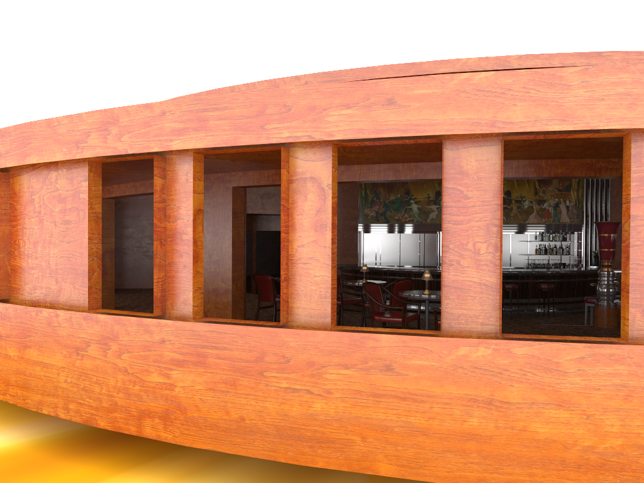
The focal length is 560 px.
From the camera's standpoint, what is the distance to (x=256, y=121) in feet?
14.7

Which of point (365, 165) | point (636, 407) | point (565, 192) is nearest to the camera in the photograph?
point (636, 407)

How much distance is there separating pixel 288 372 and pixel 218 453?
1.93 meters

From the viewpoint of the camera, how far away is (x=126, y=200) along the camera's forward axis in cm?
1491

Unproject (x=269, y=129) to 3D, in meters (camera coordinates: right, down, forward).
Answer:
(-0.42, -0.95, 4.44)

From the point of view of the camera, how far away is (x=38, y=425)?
259 inches

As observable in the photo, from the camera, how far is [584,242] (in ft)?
50.7

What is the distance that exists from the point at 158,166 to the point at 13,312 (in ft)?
8.12

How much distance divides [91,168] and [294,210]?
2180mm

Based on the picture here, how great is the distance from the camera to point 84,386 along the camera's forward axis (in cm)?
530

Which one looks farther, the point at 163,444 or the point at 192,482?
the point at 163,444

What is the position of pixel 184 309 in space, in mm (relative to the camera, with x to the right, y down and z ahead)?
(-1237, 545, 5020)

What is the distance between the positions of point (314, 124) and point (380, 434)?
94.9 inches

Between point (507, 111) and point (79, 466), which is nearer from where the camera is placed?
point (507, 111)

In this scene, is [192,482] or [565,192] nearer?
[192,482]

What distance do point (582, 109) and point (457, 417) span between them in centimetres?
232

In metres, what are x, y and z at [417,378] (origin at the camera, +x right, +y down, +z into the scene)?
(0.70, 0.95, 4.09)

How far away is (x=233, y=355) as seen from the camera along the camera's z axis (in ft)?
15.0

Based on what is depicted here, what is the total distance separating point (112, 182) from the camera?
928cm

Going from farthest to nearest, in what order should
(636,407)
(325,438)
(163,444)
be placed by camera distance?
(163,444) > (325,438) > (636,407)

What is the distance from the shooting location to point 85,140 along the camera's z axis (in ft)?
17.3

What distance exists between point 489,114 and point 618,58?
3502 millimetres

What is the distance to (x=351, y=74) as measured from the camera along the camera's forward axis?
23.2ft
